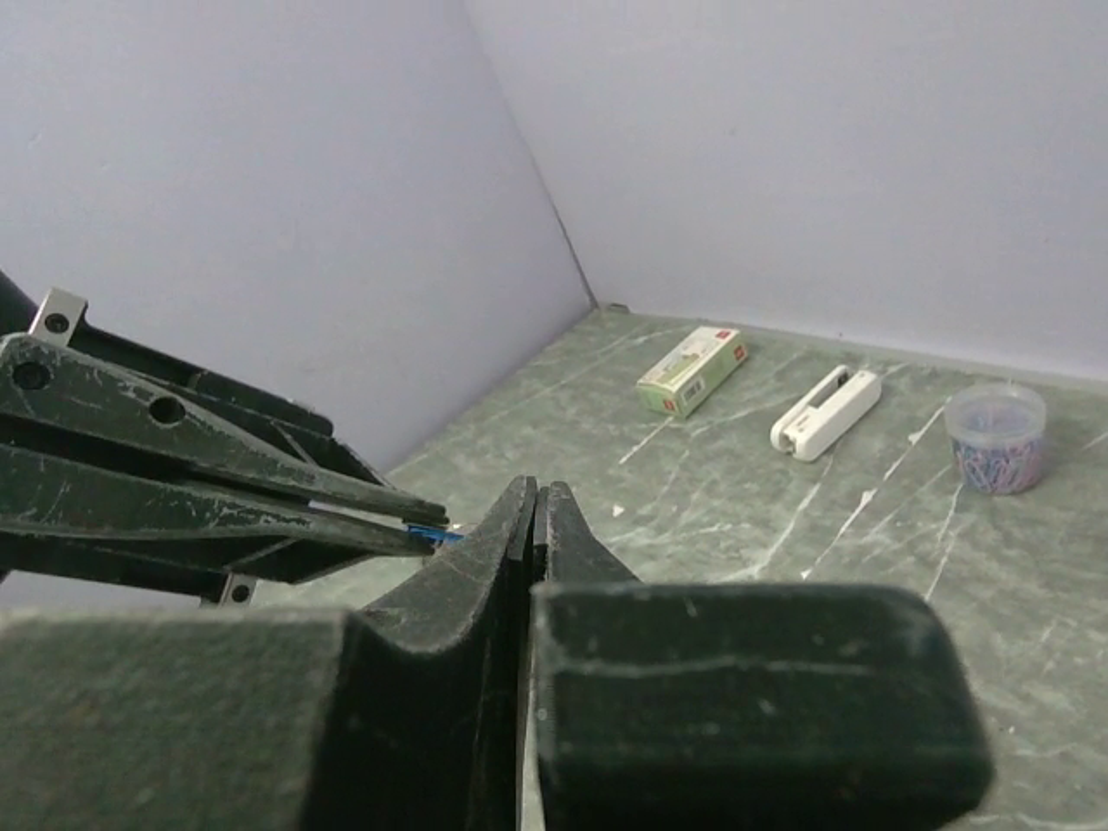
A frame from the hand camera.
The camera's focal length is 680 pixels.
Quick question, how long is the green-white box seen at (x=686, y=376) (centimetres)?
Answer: 12.2 cm.
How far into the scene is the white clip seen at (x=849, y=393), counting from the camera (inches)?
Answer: 22.6 in.
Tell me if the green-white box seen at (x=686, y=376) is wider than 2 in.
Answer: Yes.
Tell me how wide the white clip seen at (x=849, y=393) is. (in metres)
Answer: 0.043 m.
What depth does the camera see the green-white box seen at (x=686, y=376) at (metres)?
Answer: 0.673 m.
